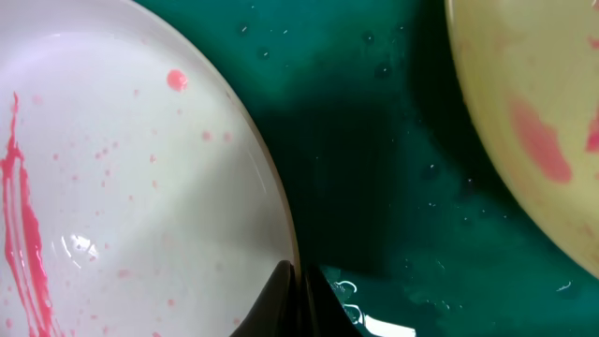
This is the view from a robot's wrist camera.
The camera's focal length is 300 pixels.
**Estimate how far the white plate @ [159, 209] sits to the left or right of the gripper tips. Answer in cm. Digits only. Positive means left.**
5.2

**From the tips of the fingers, how far forward along the approach axis is the white plate @ [159, 209]? Answer in cm. Digits only.**
2.6

**Tool frame: the white plate @ [159, 209]'s up/down offset from the tool axis? Answer in cm. Digits only. Positive means up.**
0.9

